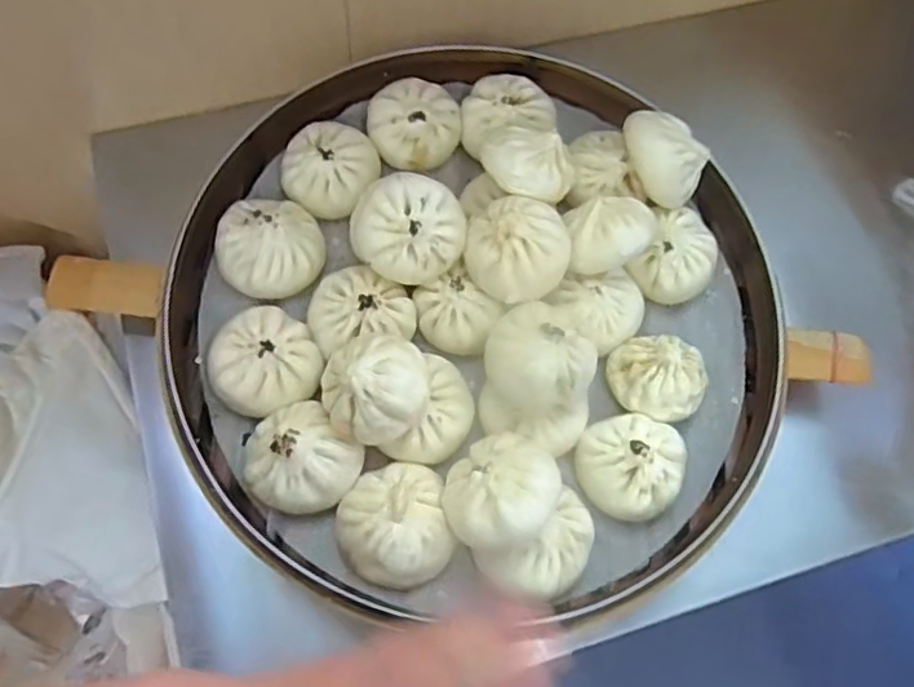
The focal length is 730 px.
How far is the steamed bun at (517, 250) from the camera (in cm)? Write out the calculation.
Endpoints: (515, 195), (515, 304)
Physical size ~ 8.8 cm
Size in pixels = 304 - 195 = 109 px
Depth = focal length * physical size / size in pixels = 730 * 8.8 / 109 = 58.9 cm
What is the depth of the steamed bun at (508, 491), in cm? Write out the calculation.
Endpoints: (442, 490), (561, 490)
Physical size ~ 8.5 cm
Size in pixels = 561 - 442 = 119 px
Depth = focal length * physical size / size in pixels = 730 * 8.5 / 119 = 52.1 cm
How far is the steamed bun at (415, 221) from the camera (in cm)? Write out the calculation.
Endpoints: (348, 227), (467, 227)
Physical size ~ 9.4 cm
Size in pixels = 467 - 348 = 119 px
Depth = focal length * physical size / size in pixels = 730 * 9.4 / 119 = 57.7 cm
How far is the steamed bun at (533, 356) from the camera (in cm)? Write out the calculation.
Endpoints: (483, 356), (597, 356)
Physical size ~ 8.8 cm
Size in pixels = 597 - 483 = 114 px
Depth = focal length * physical size / size in pixels = 730 * 8.8 / 114 = 56.4 cm
